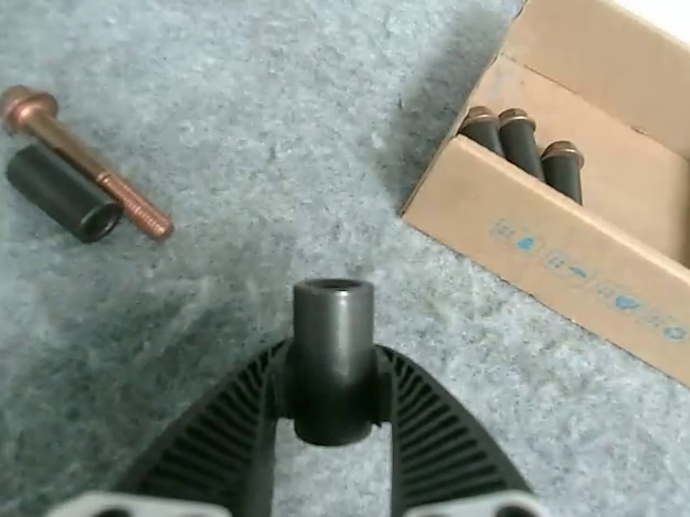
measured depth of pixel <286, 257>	18.9 cm
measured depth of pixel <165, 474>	8.0 cm
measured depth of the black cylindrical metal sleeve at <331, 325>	10.9 cm
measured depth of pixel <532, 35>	26.9 cm
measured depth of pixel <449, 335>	19.0 cm
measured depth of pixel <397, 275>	19.7 cm
